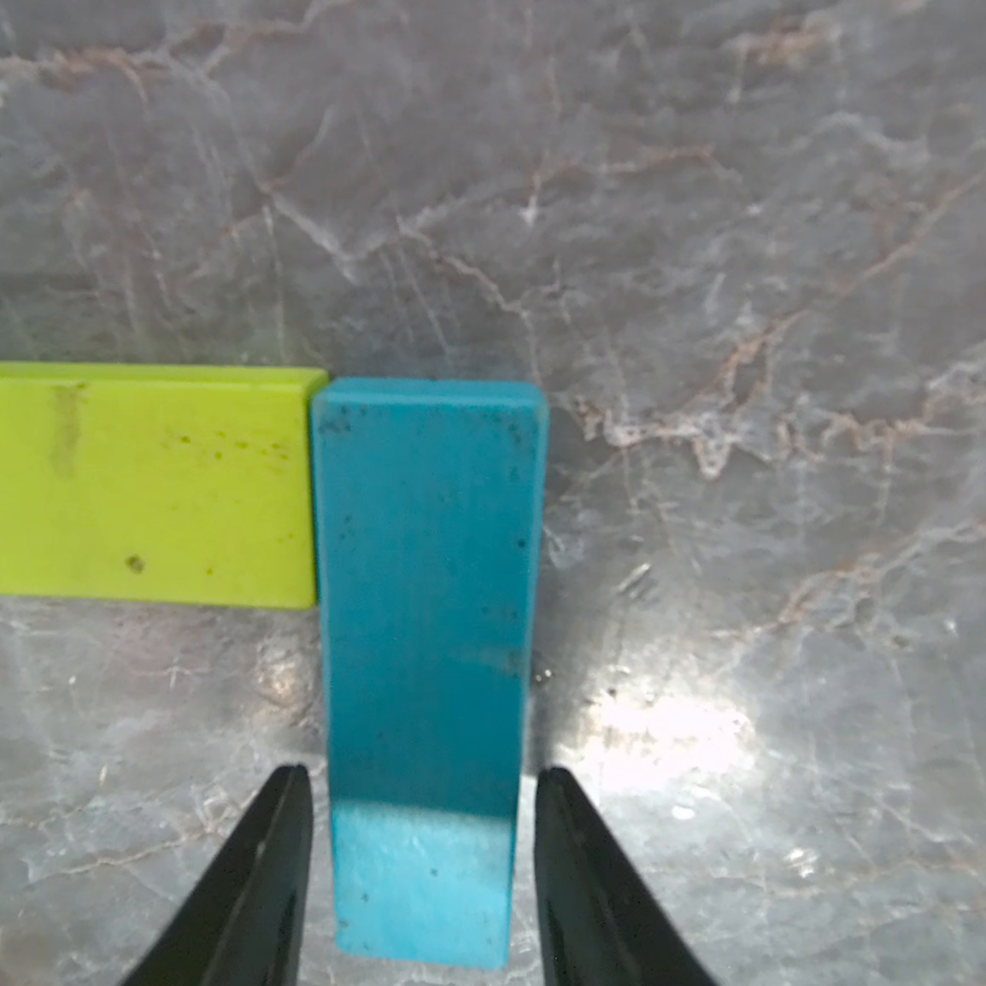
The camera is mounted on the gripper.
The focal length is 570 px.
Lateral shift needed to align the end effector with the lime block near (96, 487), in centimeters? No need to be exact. I'd say 4 cm to the left.
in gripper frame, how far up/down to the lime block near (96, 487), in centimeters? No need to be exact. Go 5 cm up.
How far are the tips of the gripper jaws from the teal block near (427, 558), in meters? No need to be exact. About 0.05 m from the teal block near (427, 558).
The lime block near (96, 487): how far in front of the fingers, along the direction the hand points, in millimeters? 5 mm.
